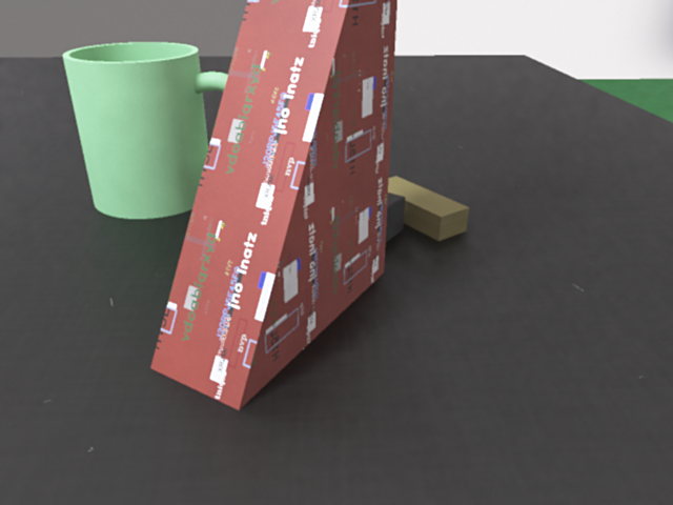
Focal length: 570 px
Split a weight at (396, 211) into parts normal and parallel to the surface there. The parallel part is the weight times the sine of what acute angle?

90°

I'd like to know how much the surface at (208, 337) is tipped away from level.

60°

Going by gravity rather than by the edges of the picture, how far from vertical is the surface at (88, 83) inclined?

0°

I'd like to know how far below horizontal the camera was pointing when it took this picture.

28°

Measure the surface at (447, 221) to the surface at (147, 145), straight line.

16.7cm

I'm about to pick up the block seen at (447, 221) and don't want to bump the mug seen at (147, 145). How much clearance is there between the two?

6.8cm

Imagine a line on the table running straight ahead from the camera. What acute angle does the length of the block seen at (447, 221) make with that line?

36°

